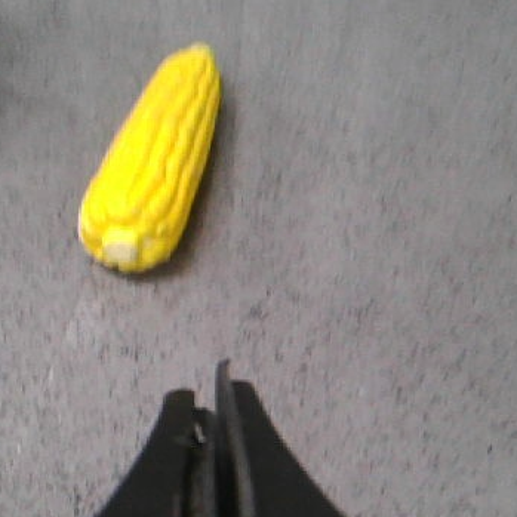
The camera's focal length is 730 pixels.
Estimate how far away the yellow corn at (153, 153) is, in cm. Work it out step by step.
Actual size ≈ 4.6 cm
Opposite edges: (116, 137), (200, 175)
Size in pixels = √((200 − 116)² + (175 − 137)²) = 92 px
Distance = focal length × actual size / size in pixels = 730 × 4.6 / 92 = 36.5 cm
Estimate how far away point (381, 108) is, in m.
0.464
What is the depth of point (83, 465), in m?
0.291
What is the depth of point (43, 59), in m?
0.491
